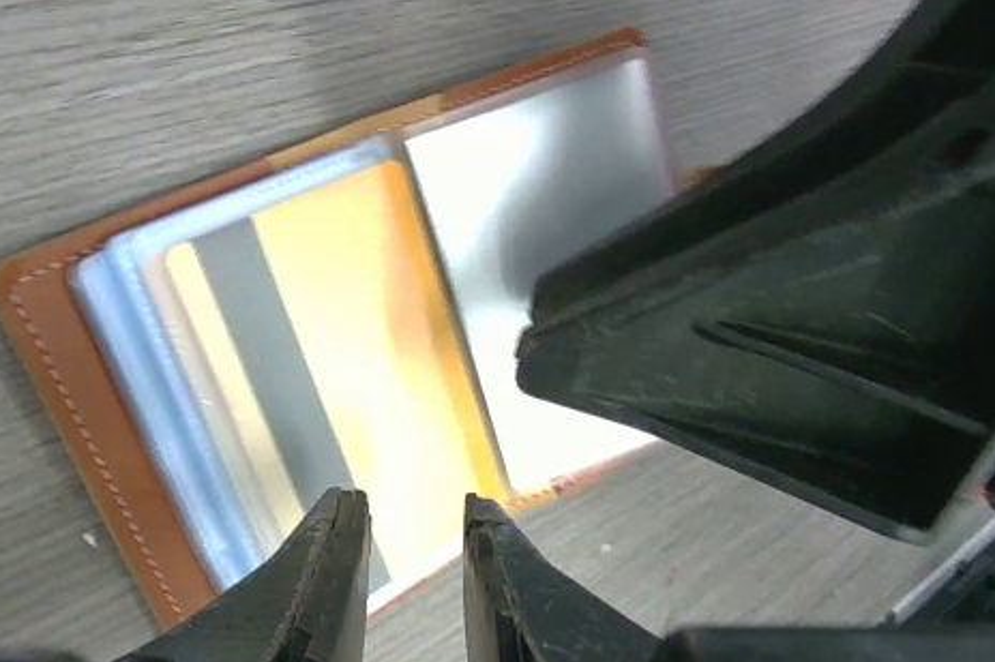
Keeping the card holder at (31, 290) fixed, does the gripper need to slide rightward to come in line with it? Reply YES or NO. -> NO
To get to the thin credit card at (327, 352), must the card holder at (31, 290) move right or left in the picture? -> right
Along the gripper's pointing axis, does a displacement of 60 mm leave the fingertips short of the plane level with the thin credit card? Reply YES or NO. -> NO
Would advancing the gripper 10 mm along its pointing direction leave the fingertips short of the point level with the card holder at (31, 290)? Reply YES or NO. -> YES
